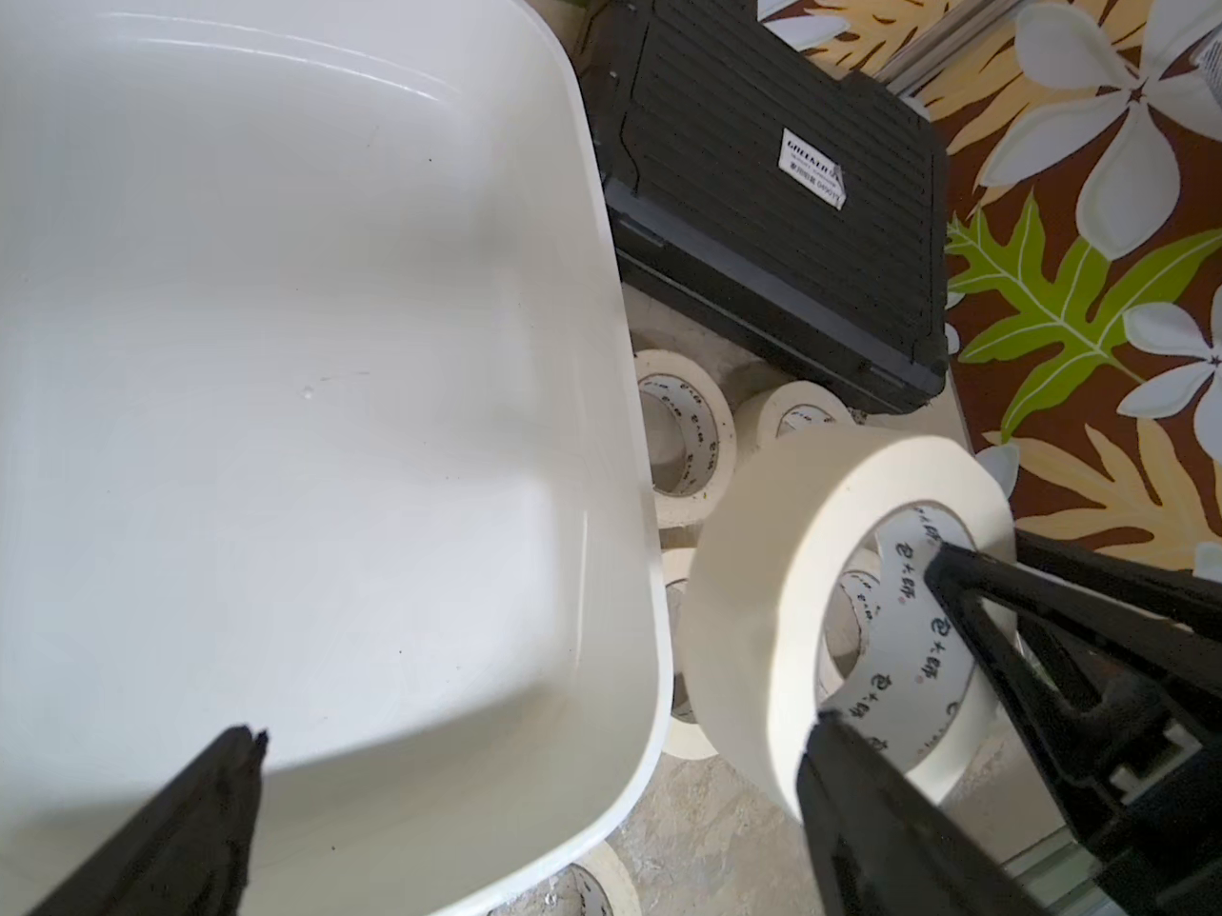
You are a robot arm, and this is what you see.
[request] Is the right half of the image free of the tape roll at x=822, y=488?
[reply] No.
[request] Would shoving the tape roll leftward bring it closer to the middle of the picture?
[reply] Yes.
